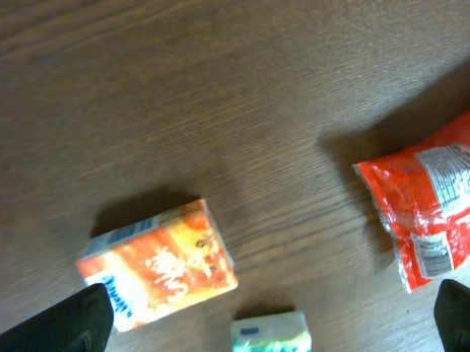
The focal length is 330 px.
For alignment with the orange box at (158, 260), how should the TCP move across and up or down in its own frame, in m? 0.064 m left, 0.046 m down
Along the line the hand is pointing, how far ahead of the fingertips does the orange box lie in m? Roughly 0.073 m
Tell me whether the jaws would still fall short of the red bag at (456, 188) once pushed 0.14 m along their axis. No
